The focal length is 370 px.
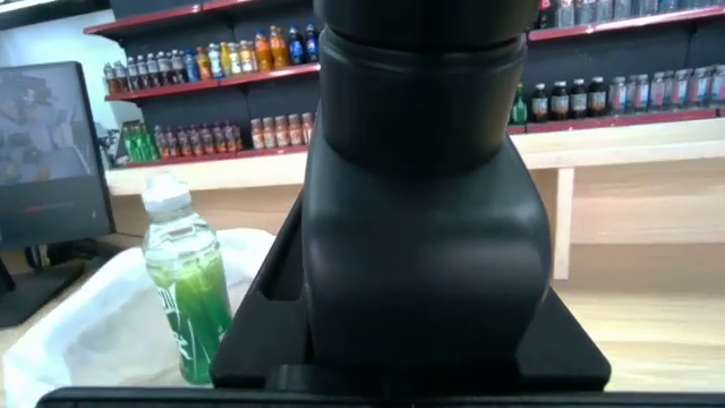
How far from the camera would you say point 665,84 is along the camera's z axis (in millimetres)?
1689

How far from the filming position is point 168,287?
0.28 metres

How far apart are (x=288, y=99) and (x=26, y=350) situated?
6.965 ft

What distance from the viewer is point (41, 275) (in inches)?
28.20

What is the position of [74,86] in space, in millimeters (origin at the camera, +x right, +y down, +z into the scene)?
(-442, -182, 566)

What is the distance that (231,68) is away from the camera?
2.05m

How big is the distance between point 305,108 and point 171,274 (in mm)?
2085

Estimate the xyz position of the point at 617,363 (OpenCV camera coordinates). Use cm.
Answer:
(25.7, 15.9, 36.8)

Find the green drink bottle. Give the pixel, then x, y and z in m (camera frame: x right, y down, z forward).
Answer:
[187, 289], at (-0.134, 0.066, 0.286)

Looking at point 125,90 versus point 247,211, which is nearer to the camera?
point 247,211

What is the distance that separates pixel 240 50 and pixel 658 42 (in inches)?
84.55

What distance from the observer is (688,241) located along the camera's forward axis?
0.52 meters

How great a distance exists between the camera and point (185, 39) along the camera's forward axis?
7.037 feet

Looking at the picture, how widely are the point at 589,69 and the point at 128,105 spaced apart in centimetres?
272.9

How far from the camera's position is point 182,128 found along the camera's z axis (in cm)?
218.6

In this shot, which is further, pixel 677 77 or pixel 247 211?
pixel 677 77

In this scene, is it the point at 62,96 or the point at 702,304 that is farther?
the point at 62,96

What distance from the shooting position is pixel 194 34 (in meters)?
2.13

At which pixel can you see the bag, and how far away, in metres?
(79, 329), 0.305 metres
